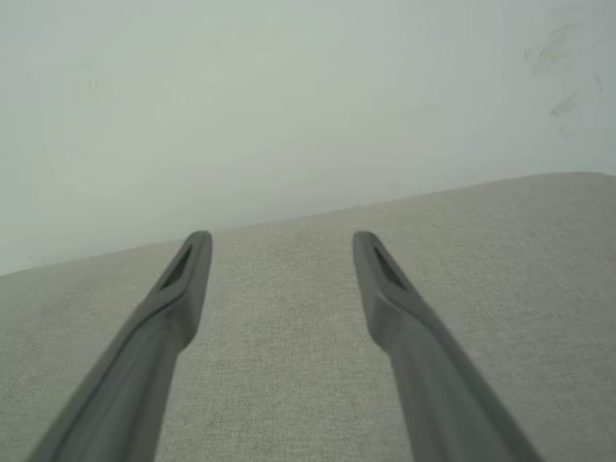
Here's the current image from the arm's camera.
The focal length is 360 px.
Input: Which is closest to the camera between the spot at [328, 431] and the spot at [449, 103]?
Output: The spot at [328, 431]
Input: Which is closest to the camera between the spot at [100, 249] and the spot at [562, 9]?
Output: The spot at [562, 9]
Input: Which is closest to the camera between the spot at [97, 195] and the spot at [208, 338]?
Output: The spot at [208, 338]
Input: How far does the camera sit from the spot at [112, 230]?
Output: 73.2 cm
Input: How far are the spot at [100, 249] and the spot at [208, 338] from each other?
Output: 58.5 cm
